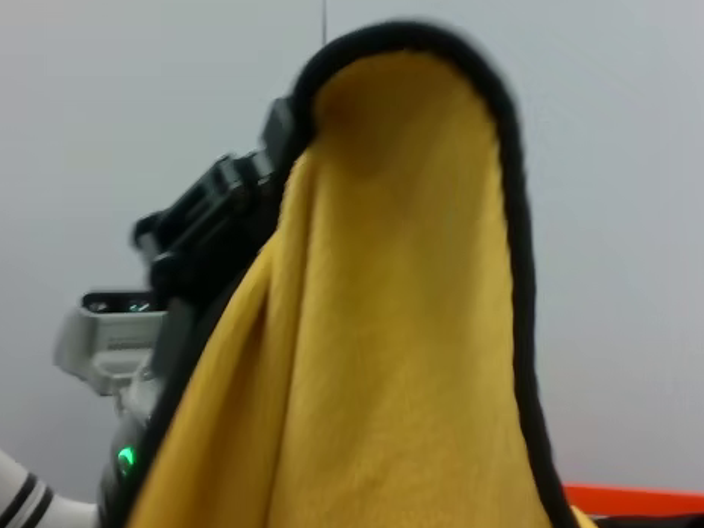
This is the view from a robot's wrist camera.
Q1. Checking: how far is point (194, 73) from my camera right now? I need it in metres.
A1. 0.743m

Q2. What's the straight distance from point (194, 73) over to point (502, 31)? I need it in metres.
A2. 0.268m

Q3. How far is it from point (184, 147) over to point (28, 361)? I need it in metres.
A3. 0.208m

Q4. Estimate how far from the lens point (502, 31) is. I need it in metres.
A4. 0.804m

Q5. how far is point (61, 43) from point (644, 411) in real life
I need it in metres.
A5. 0.583m

